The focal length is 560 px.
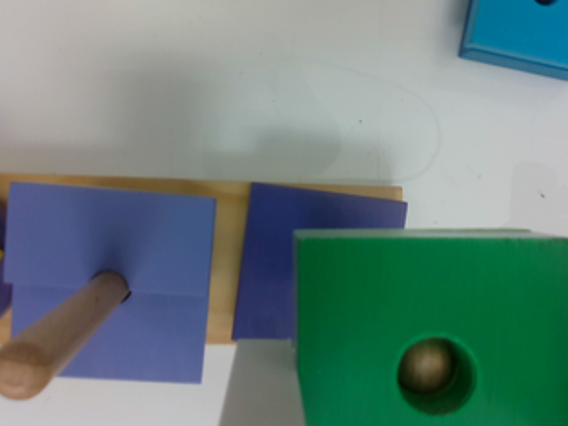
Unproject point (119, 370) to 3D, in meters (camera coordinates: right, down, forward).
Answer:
(-0.067, 0.064, 0.229)

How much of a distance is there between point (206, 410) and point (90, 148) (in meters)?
0.157

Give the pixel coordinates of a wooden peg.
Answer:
(425, 368)

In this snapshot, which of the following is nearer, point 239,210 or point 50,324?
point 50,324

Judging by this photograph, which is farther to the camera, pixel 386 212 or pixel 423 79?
pixel 423 79

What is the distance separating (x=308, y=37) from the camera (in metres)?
0.308

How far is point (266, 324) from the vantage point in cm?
27.8

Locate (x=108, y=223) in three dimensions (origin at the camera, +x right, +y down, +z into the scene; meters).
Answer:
(-0.068, 0.004, 0.216)

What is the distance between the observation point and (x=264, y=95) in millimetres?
308

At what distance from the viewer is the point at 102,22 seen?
0.979 feet

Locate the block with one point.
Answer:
(437, 328)

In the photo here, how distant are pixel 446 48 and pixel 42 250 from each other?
0.770 feet

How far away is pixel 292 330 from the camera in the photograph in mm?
278

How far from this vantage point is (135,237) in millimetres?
217

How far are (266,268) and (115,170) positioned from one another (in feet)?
0.327

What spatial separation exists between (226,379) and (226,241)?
0.081 metres

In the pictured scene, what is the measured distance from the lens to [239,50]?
1.001ft

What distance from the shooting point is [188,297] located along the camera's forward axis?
0.744 ft
